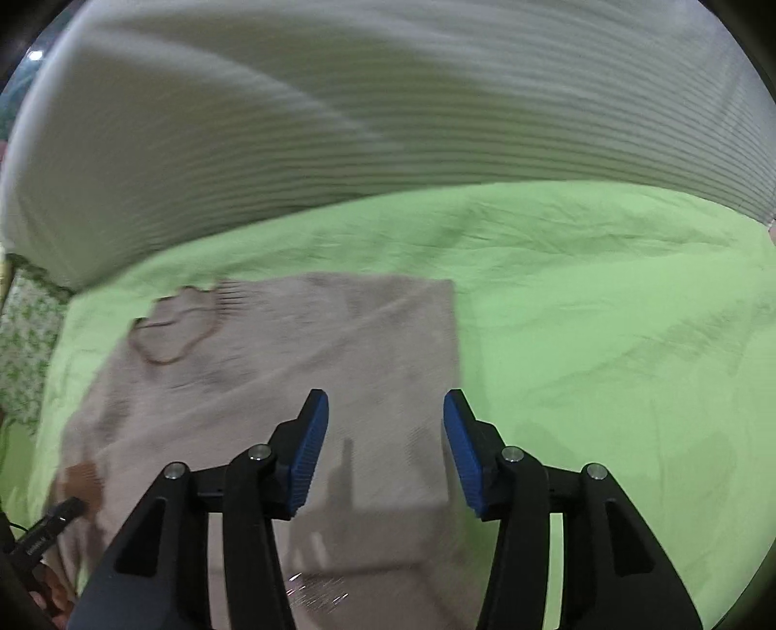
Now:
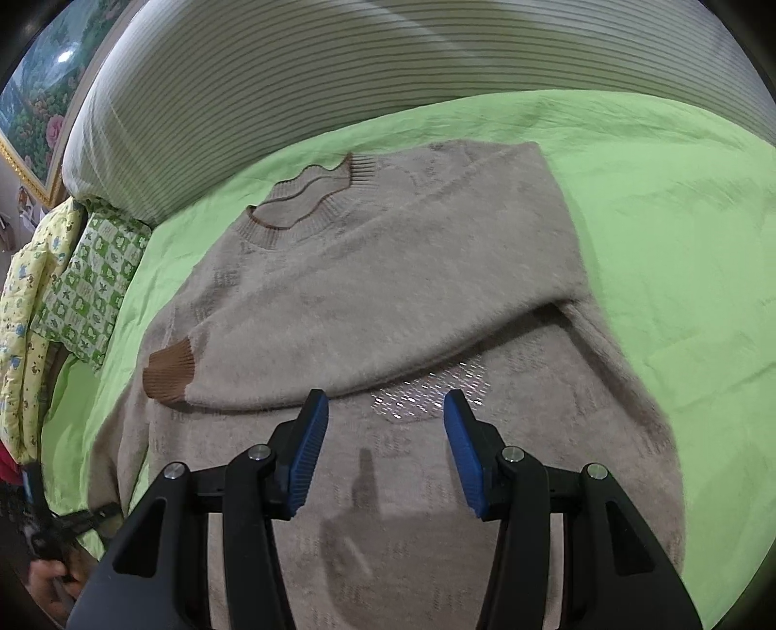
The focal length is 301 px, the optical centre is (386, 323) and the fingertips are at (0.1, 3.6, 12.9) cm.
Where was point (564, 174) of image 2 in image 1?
[481, 327]
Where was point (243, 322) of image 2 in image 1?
[139, 463]
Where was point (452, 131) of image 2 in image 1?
[341, 253]
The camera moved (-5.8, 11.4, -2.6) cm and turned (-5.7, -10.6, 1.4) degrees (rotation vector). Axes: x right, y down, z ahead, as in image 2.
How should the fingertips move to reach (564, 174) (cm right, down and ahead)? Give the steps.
In image 1: (481, 327)
Lens distortion: too large to triangulate
Estimated depth ≈ 20.1 cm
Right of the camera ≈ 15.3 cm
Down from the camera ≈ -12.8 cm
Offset = (right, down, depth) - fingertips = (15.3, -12.8, 20.1) - (0.1, 3.6, 12.9) = (15.2, -16.4, 7.2) cm
Would the fingertips close on that exact spot? no
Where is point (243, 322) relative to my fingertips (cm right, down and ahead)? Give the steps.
In image 1: (139, 463)
Lens distortion: too large to triangulate
Estimated depth ≈ 24.0 cm
Right of the camera ≈ -12.4 cm
Down from the camera ≈ -0.1 cm
Offset = (right, down, depth) - fingertips = (-12.4, -0.1, 24.0) - (0.1, 3.6, 12.9) = (-12.5, -3.7, 11.1) cm
Would the fingertips close on that exact spot? no
